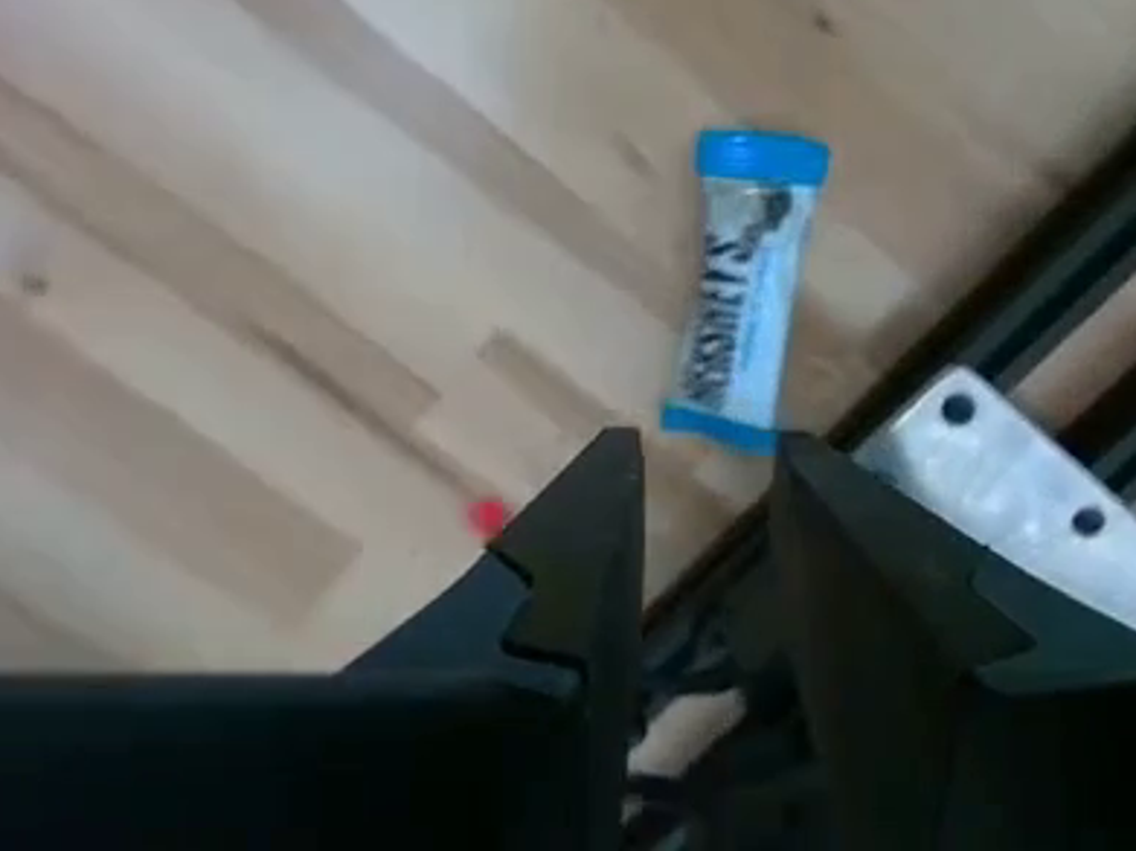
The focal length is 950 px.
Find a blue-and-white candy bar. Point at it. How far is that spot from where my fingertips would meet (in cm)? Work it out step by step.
Where the fingertips would meet: at (730, 481), depth ≈ 10.9 cm
Blue-and-white candy bar: at (748, 326), depth ≈ 25.7 cm
Forward = object depth − fingertip depth = 25.7 − 10.9 = 14.8 cm
Right of the fingertips ≈ 1.9 cm
Down from the fingertips ≈ -1.7 cm
Total distance = √(forward² + right² + down²) = √(14.8² + 1.9² + (-1.7)²) = 15.0 cm
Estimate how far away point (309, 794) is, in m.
0.034
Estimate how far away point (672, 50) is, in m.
0.247
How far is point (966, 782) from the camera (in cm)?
6.2
